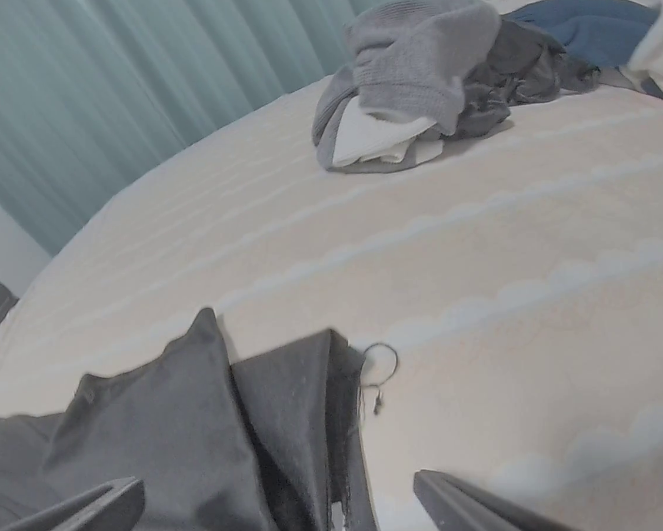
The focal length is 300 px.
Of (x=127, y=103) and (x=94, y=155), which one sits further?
(x=94, y=155)

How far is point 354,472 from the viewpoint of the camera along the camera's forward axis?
0.329 ft

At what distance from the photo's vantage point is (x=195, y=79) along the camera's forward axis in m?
1.286

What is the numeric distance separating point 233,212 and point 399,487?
32.5cm

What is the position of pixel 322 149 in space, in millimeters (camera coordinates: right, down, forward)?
(-7, -126, 334)

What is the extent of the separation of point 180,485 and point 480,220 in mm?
220

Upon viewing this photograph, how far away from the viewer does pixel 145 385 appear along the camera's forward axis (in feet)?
0.551

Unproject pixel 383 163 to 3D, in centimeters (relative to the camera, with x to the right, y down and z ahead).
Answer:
(4.8, -9.1, 27.9)

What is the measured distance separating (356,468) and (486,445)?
50 mm

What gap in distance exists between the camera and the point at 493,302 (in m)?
0.141

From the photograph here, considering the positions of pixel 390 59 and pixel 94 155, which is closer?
pixel 390 59

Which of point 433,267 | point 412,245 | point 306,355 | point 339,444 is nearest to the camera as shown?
point 339,444

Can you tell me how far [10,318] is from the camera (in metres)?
0.608

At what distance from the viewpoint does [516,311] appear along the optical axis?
0.133 m

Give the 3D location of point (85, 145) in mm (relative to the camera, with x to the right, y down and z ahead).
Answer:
(-1365, -776, 1391)

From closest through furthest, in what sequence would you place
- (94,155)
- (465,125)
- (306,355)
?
(306,355) < (465,125) < (94,155)

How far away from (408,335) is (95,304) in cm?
40.5

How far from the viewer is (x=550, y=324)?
122 millimetres

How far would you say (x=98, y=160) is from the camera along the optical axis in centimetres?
146.2

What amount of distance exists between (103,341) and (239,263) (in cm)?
17.3

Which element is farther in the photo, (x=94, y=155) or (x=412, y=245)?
(x=94, y=155)

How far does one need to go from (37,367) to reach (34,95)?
1889 mm

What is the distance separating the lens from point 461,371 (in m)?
0.121
